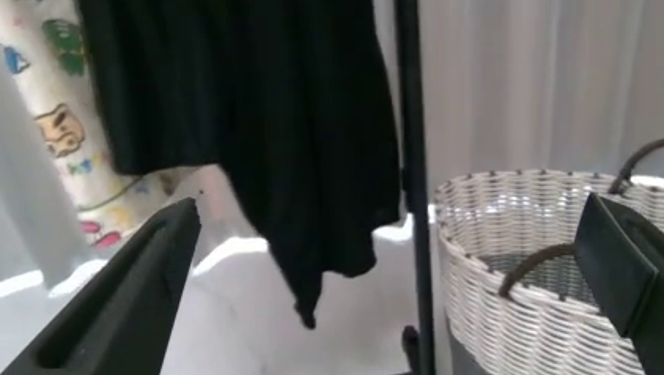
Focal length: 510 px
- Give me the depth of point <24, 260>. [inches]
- Roughly 57.7 inches.
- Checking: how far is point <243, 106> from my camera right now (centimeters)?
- Roughly 54.3 centimeters.
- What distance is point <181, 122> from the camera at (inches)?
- Roughly 19.7 inches.
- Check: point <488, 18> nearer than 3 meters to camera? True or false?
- True.
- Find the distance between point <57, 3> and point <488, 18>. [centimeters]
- Roughly 108.9 centimeters.
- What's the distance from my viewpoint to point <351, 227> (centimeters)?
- Roughly 69.5 centimeters.
